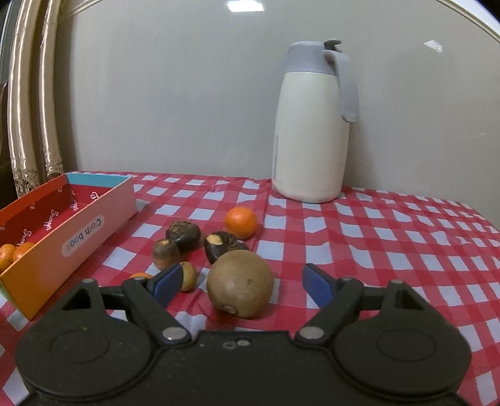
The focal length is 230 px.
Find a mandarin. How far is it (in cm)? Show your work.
Location: (240, 222)
Opposite edges: (226, 213), (256, 231)
Size in the image = √((256 − 226)² + (231 − 213)²) = 35 px
Actual size ≈ 4.1 cm
Depth = focal length × actual size / size in the image = 230 × 4.1 / 35 = 26.9 cm
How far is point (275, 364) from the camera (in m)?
0.046
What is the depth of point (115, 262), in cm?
22.8
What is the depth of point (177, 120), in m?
0.493
